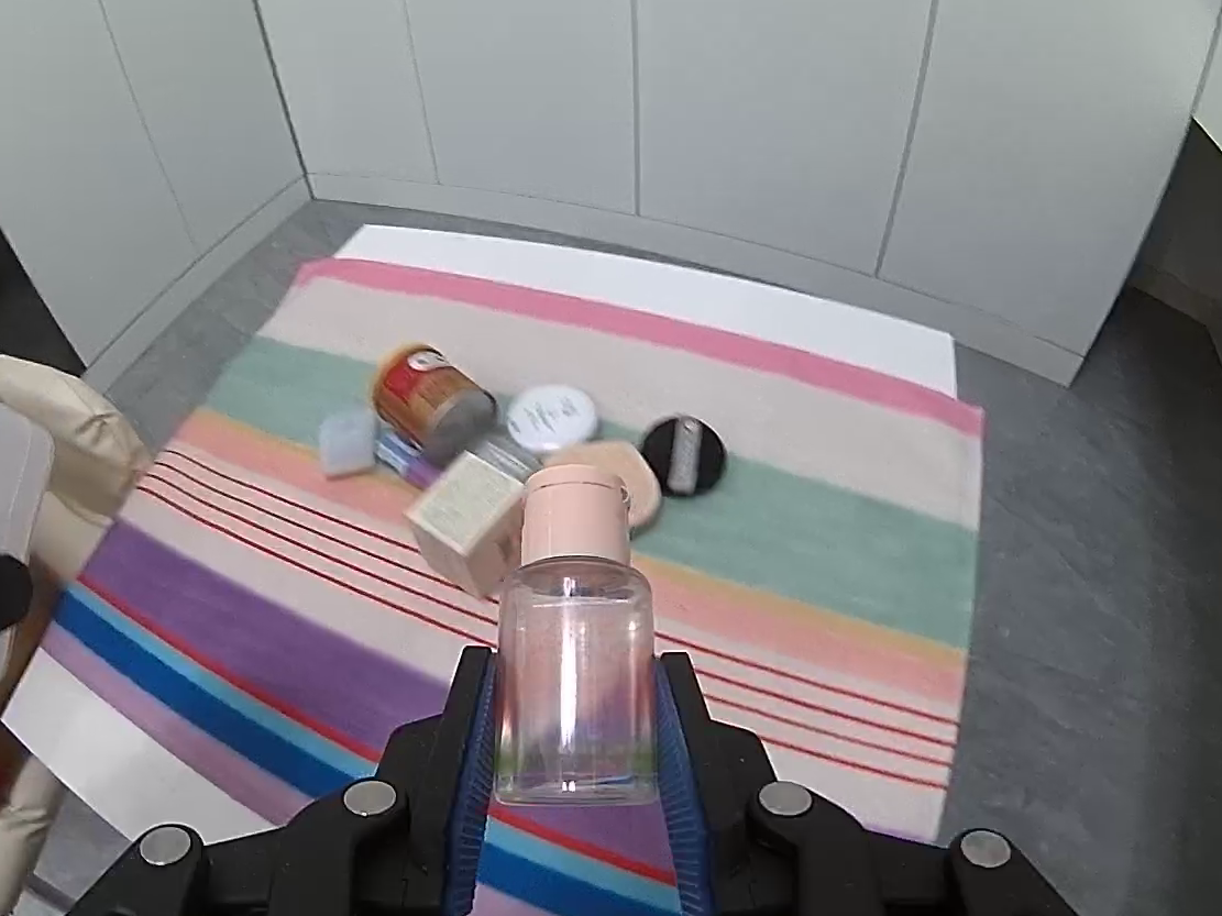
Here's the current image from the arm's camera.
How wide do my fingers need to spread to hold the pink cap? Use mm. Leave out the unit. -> 19
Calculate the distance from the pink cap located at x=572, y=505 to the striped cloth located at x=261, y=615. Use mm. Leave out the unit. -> 315
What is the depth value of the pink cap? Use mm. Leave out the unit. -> 122
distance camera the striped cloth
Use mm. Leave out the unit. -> 369
